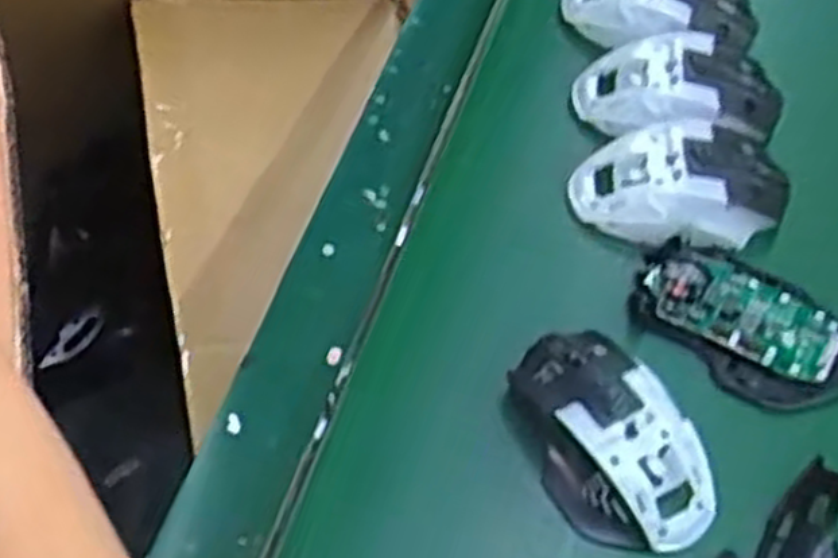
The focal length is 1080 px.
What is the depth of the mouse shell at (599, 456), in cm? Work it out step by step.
Endpoints: (536, 340), (691, 547)
Physical size ≈ 12.2 cm
Apparent size = √((691 - 536)² + (547 - 340)²) = 259 px
Distance from the camera = focal length · physical size / apparent size = 1080 · 12.2 / 259 = 50.9 cm
